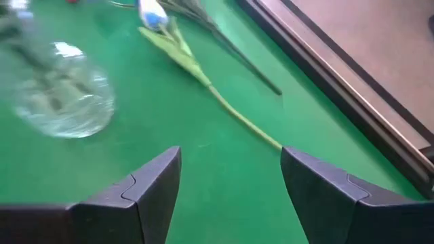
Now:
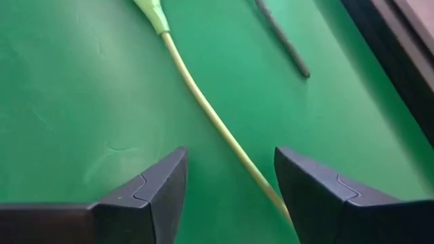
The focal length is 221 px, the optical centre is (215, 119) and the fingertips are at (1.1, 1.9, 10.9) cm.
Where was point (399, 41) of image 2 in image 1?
[322, 76]
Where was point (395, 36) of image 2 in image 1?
[317, 71]
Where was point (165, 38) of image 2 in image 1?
[210, 88]
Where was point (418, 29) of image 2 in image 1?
[326, 67]
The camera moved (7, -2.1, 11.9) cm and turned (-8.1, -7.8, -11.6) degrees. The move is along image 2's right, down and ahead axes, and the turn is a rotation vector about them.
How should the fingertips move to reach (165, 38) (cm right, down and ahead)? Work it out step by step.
Match in image 1: (210, 88)
Lens distortion: small
With the camera's turn undone = (210, 88) rotated by (8.1, 7.8, 11.6) degrees = (250, 58)
Disparity in x = 250 - 165 = 85 px
Pixels from centre = 250 - 215 = 35 px
Depth = (focal length × move right - pixels from centre × move ahead) / disparity = (221 × 7 - 35 × 11.9) / 85 = (1547 - 416.5) / 85 = 1130.5 / 85 = 13.3 cm
Right of the camera = (x - centre x) × depth / focal length = (165 - 215) × 13.3 / 221 = -3.0 cm
Down from the camera = (y - centre y) × depth / focal length = (38 - 119) × 13.3 / 221 = -4.9 cm
Offset = (right, down, depth) - fingertips = (-3.0, -4.9, 13.3) - (1.1, 1.9, 10.9) = (-4.1, -6.8, 2.4) cm
If I closed now, would that point be between the fingertips? no
